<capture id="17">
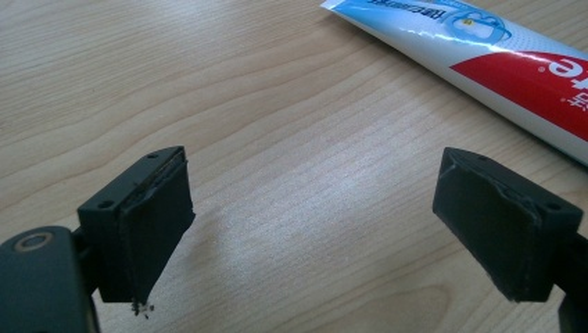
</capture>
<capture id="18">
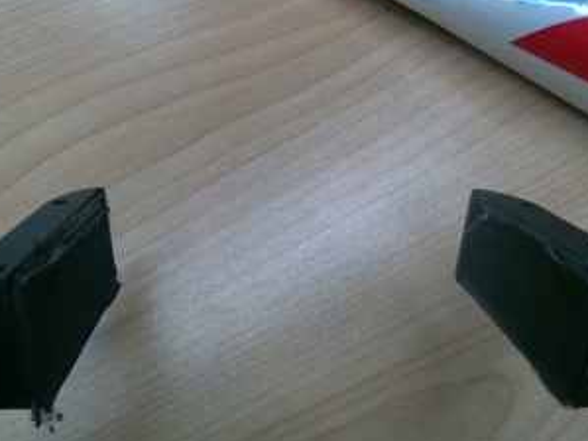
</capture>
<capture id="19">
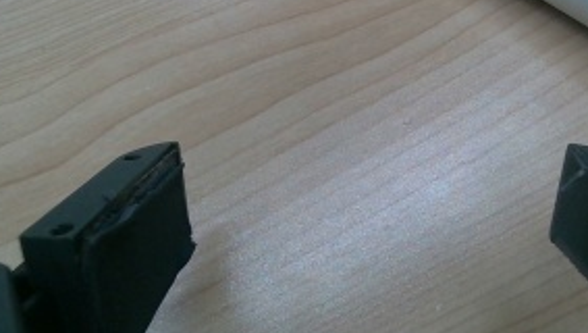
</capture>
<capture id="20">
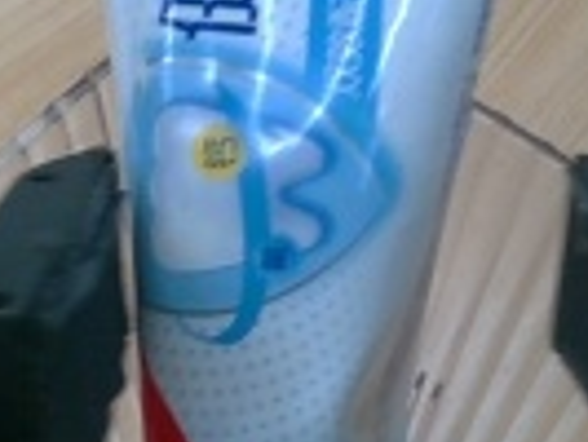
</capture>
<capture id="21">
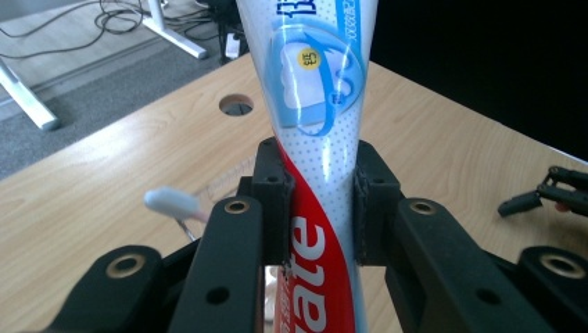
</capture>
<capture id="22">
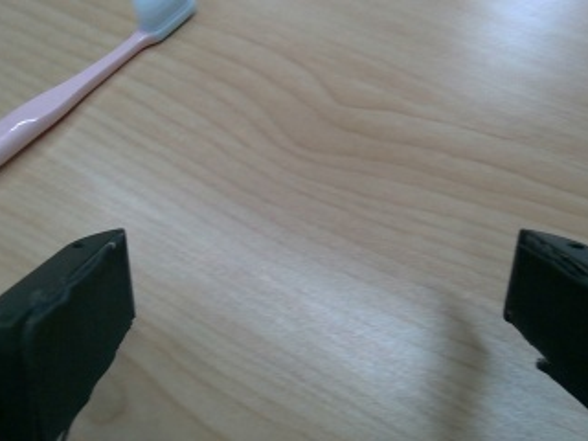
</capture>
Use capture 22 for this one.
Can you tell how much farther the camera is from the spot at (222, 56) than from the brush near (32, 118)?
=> It's 21 mm farther away.
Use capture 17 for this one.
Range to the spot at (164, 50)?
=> The depth is 159 mm.
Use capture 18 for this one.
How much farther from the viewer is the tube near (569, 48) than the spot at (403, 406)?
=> Depth difference is 25 mm.
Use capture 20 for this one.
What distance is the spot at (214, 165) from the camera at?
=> About 87 mm from the camera.
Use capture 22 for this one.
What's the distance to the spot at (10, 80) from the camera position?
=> It's about 151 mm away.
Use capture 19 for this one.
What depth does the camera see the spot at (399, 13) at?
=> Estimated at 152 mm.
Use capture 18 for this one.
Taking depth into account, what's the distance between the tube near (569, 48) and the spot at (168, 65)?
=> It's about 124 mm.
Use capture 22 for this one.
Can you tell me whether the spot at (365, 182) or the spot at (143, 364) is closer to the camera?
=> The spot at (143, 364) is the nearer one.
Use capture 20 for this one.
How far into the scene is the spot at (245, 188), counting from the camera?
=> 86 mm.
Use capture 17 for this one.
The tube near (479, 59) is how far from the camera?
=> I'd say 136 mm.
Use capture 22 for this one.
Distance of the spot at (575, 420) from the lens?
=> 99 mm from the camera.
